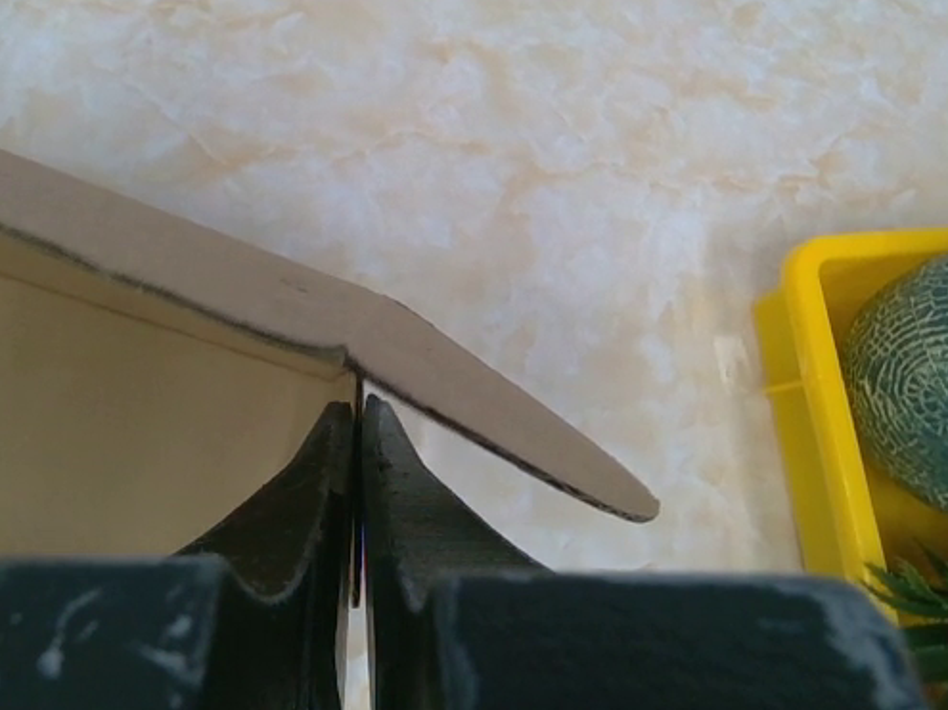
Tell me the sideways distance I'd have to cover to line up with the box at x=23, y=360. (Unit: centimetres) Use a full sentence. The lateral offset of the box at x=23, y=360 from the gripper fingertips is 16.4 centimetres left.
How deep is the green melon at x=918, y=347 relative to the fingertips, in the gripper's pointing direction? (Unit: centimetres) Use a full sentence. Measured along the approach axis, the fingertips are short of the green melon at x=918, y=347 by 10.1 centimetres.
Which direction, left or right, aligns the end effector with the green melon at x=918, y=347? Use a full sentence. To line up with the green melon at x=918, y=347, the gripper must shift right.
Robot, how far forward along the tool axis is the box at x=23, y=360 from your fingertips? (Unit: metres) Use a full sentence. Depth-wise, along the approach, the box at x=23, y=360 lies in front of the fingers by 0.131 metres.
